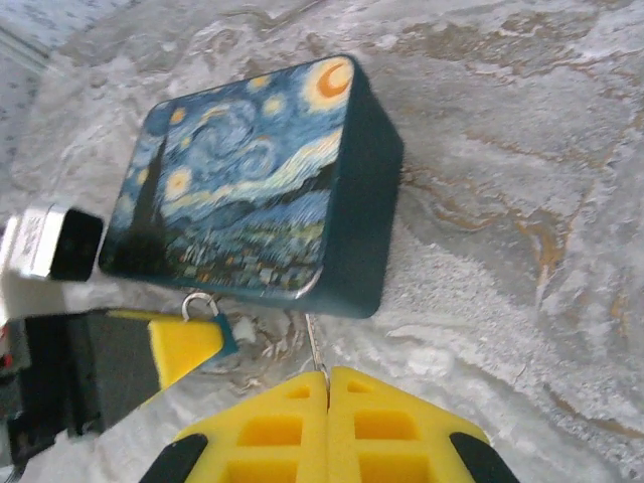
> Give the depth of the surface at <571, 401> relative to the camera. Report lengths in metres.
0.175 m
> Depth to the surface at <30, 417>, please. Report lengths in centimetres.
18.5 cm
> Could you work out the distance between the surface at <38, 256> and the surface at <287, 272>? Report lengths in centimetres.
13.6 cm
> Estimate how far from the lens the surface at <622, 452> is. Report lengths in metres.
0.162 m
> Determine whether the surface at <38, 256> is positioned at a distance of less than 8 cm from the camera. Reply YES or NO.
NO
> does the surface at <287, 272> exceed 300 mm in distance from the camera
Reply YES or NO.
NO
